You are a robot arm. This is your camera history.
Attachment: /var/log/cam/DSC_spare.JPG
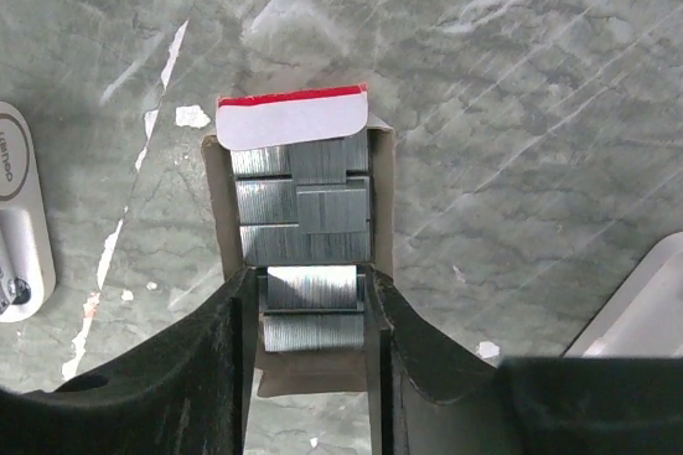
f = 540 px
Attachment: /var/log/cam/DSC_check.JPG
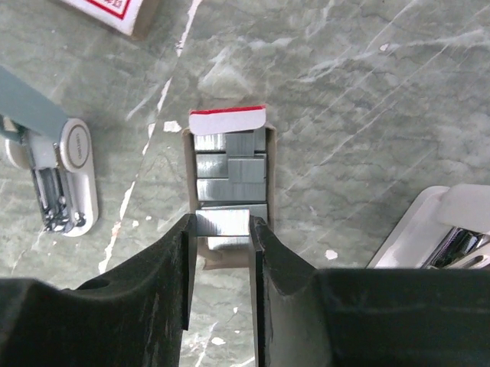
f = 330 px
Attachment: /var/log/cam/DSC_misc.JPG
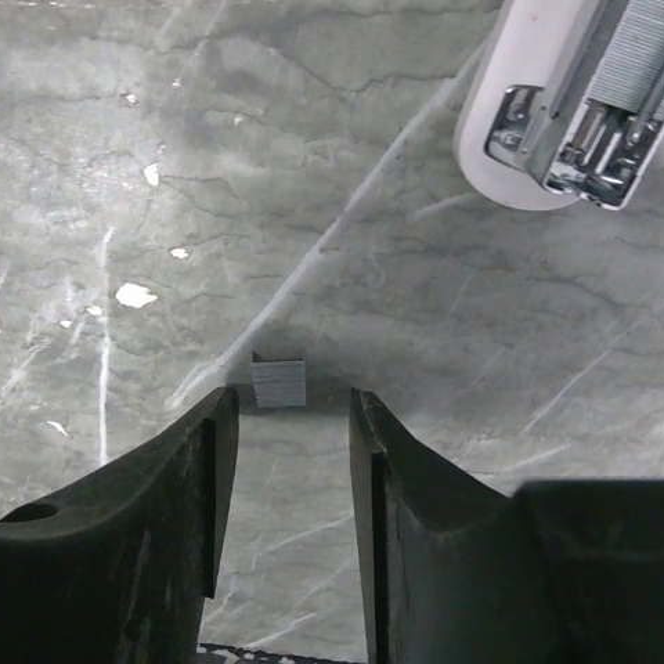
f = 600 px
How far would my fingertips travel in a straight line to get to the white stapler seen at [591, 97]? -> About 9.2cm from the white stapler seen at [591, 97].
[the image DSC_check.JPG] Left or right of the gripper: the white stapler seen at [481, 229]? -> I'm going with right.
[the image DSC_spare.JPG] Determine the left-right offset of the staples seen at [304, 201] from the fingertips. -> My estimate is 0.2cm left.
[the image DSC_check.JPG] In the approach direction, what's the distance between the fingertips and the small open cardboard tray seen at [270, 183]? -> 2.9cm.
